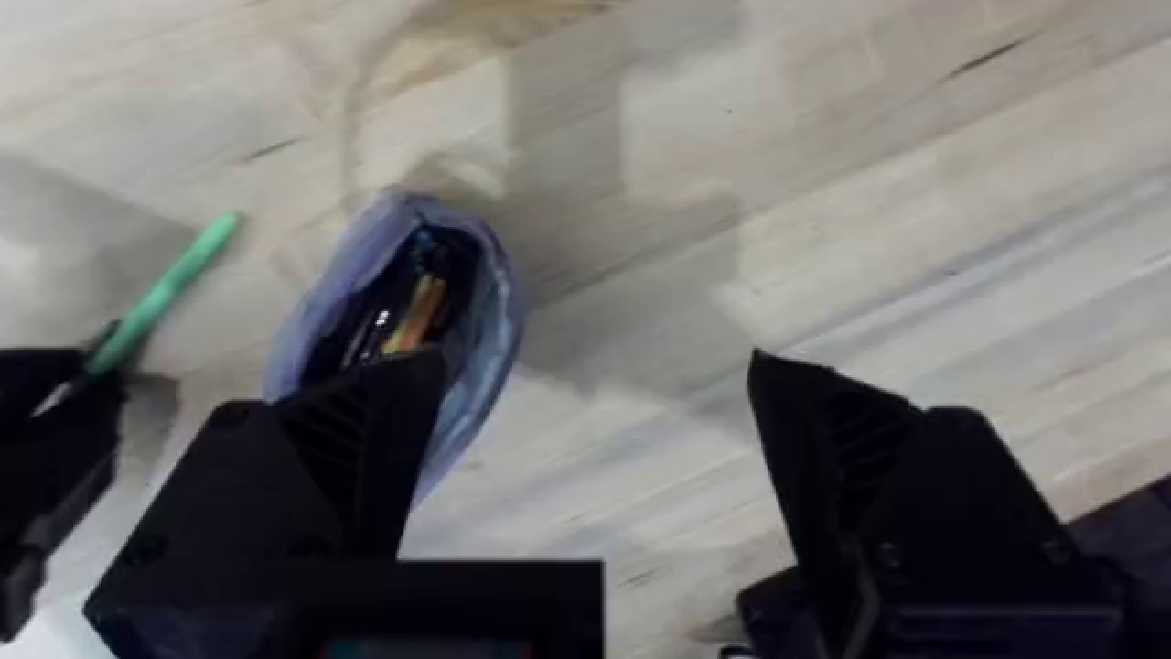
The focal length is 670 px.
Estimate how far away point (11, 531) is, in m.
0.25
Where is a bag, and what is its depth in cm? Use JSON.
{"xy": [394, 319], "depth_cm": 34.2}
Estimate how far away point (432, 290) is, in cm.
34.6
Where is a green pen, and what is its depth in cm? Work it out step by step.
Location: (167, 295)
Edges: (89, 375), (240, 218)
Size in the image = sqrt((240 - 89)^2 + (375 - 218)^2) = 218 px
True size: about 11.4 cm
Depth = focal length * true size / size in the image = 670 * 11.4 / 218 = 35.0 cm
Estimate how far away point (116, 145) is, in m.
0.33
